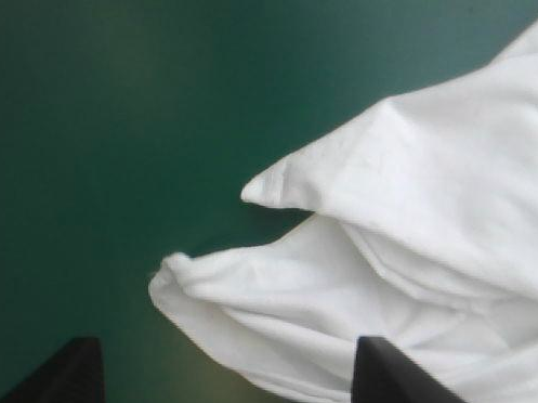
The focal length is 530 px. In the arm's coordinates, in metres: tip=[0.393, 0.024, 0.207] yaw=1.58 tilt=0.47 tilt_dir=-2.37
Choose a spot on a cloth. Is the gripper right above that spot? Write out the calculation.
Cloth: pixel (436, 246)
Going straight down, the gripper lands at: (321, 297)
Error right in the image ≈ 0.046 m
Error up in the image ≈ 0.023 m
Image right, in the arm's axes = (cos(yaw), sin(yaw)) = (cos(1.58), sin(1.58)) = (-0.009, 1.000)
Image up, in the arm's axes = (-sin(yaw), cos(yaw)) = (-1.000, -0.009)
Move = error right × image right + error up × image up = 0.046 × (-0.009, 1.000) + 0.023 × (-1.000, -0.009) = (-0.023, 0.046) m
New position = tip + move = (0.393, 0.024) + (-0.023, 0.046) = (0.370, 0.070) m
Length of the move = √((-0.023)² + 0.046²) = 0.051 m
Lined up (within 0.02 m)? 0.051 ≥ 0.02, so no
